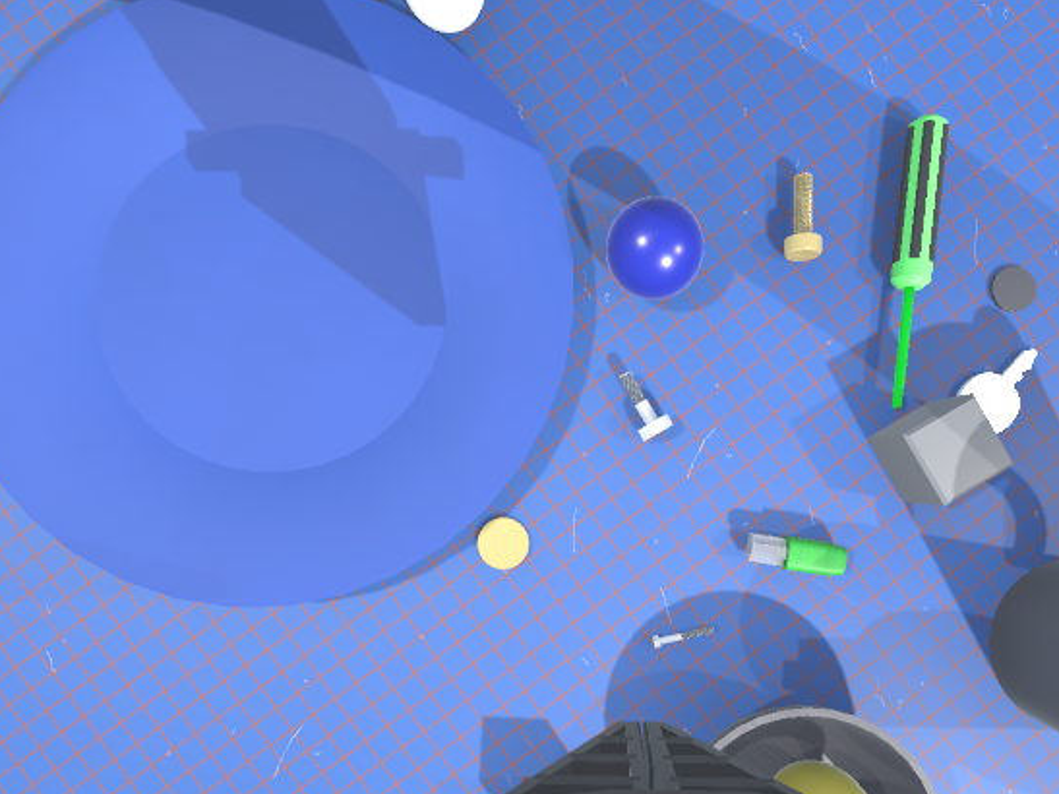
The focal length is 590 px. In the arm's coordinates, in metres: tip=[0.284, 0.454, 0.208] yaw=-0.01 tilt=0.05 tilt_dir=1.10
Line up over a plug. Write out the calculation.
Plug: at (796, 554)
Going straight down, the gripper lands at: (616, 611)
Gap right in the image ≈ 0.074 m
Gap up in the image ≈ 0.028 m
Image right, in the arm's axes = (cos(yaw), sin(yaw)) = (cos(-0.01), sin(-0.01)) = (1.000, -0.010)
Image up, in the arm's axes = (-sin(yaw), cos(yaw)) = (0.010, 1.000)
Move = gap right × image right + gap up × image up = 0.074 × (1.000, -0.010) + 0.028 × (0.010, 1.000) = (0.074, 0.027) m
Target = tip + move = (0.284, 0.454) + (0.074, 0.027) = (0.358, 0.481) m
Length of the move = √(0.074² + 0.027²) = 0.079 m
Lined up already (within 0.02 m)? 0.079 ≥ 0.02, so no
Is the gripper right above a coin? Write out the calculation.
Coin: at (504, 543)
Going straight down, the gripper lands at: (616, 611)
Gap right in the image ≈ -0.050 m
Gap up in the image ≈ 0.029 m
Image right, in the arm's axes = (cos(yaw), sin(yaw)) = (cos(-0.01), sin(-0.01)) = (1.000, -0.010)
Image up, in the arm's axes = (-sin(yaw), cos(yaw)) = (0.010, 1.000)
Move = gap right × image right + gap up × image up = -0.050 × (1.000, -0.010) + 0.029 × (0.010, 1.000) = (-0.050, 0.030) m
Target = tip + move = (0.284, 0.454) + (-0.050, 0.030) = (0.234, 0.484) m
Length of the move = √((-0.050)² + 0.030²) = 0.058 m
Lined up (within 0.02 m)? 0.058 ≥ 0.02, so no
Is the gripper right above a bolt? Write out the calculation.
Bolt: at (680, 636)
Going straight down, the gripper lands at: (616, 611)
Gap right in the image ≈ 0.027 m
Gap up in the image ≈ -0.010 m
Image right, in the arm's axes = (cos(yaw), sin(yaw)) = (cos(-0.01), sin(-0.01)) = (1.000, -0.010)
Image up, in the arm's axes = (-sin(yaw), cos(yaw)) = (0.010, 1.000)
Move = gap right × image right + gap up × image up = 0.027 × (1.000, -0.010) + (-0.010) × (0.010, 1.000) = (0.027, -0.010) m
Target = tip + move = (0.284, 0.454) + (0.027, -0.010) = (0.311, 0.444) m
Length of the move = √(0.027² + (-0.010)²) = 0.029 m
Lined up (within 0.02 m)? 0.029 ≥ 0.02, so no
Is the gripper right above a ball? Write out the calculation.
Ball: at (655, 248)
Going straight down, the gripper lands at: (616, 611)
Gap right in the image ≈ 0.010 m
Gap up in the image ≈ 0.145 m
Image right, in the arm's axes = (cos(yaw), sin(yaw)) = (cos(-0.01), sin(-0.01)) = (1.000, -0.010)
Image up, in the arm's axes = (-sin(yaw), cos(yaw)) = (0.010, 1.000)
Move = gap right × image right + gap up × image up = 0.010 × (1.000, -0.010) + 0.145 × (0.010, 1.000) = (0.011, 0.145) m
Target = tip + move = (0.284, 0.454) + (0.011, 0.145) = (0.295, 0.599) m
Length of the move = √(0.011² + 0.145²) = 0.145 m
Lined up (within 0.02 m)? 0.145 ≥ 0.02, so no
